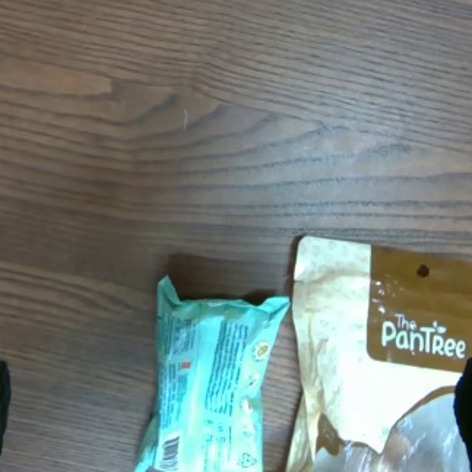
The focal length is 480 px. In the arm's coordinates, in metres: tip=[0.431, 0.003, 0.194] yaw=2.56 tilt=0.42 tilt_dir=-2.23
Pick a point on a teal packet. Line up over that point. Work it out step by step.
Teal packet: pixel (215, 333)
Spot straight below the gripper: (215, 252)
Error right in the picture ≈ 0.000 m
Error up in the picture ≈ -0.042 m
Picture right, in the arm's axes = (cos(yaw), sin(yaw)) = (cos(2.56), sin(2.56)) = (-0.836, 0.549)
Picture up, in the arm's axes = (-sin(yaw), cos(yaw)) = (-0.549, -0.836)
Move = error right × picture right + error up × picture up = 0.000 × (-0.836, 0.549) + (-0.042) × (-0.549, -0.836) = (0.023, 0.035) m
Goal = tip + move = (0.431, 0.003) + (0.023, 0.035) = (0.454, 0.038) m
Distance to move = √(0.023² + 0.035²) = 0.042 m
Lined up before moving (within 0.02 m)? 0.042 ≥ 0.02, so no
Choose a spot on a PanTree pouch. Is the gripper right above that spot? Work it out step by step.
PanTree pouch: pixel (399, 311)
Spot straight below the gripper: (215, 252)
Error right in the picture ≈ 0.106 m
Error up in the picture ≈ -0.031 m
Picture right, in the arm's axes = (cos(yaw), sin(yaw)) = (cos(2.56), sin(2.56)) = (-0.836, 0.549)
Picture up, in the arm's axes = (-sin(yaw), cos(yaw)) = (-0.549, -0.836)
Move = error right × picture right + error up × picture up = 0.106 × (-0.836, 0.549) + (-0.031) × (-0.549, -0.836) = (-0.072, 0.084) m
Goal = tip + move = (0.431, 0.003) + (-0.072, 0.084) = (0.359, 0.087) m
Distance to move = √((-0.072)² + 0.084²) = 0.111 m
Lined up (within 0.02 m)? 0.111 ≥ 0.02, so no
